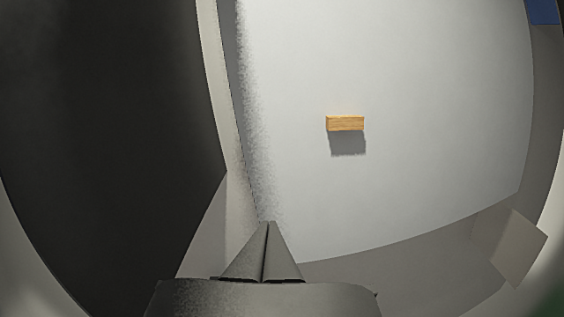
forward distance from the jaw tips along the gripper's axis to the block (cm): 27.3
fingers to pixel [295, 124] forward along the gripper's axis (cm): 29.8
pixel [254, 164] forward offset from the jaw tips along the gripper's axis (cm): 29.3
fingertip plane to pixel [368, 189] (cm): 29.8
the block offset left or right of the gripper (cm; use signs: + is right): +12.6
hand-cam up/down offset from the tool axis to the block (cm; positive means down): -1.5
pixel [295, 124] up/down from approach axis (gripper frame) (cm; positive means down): -0.5
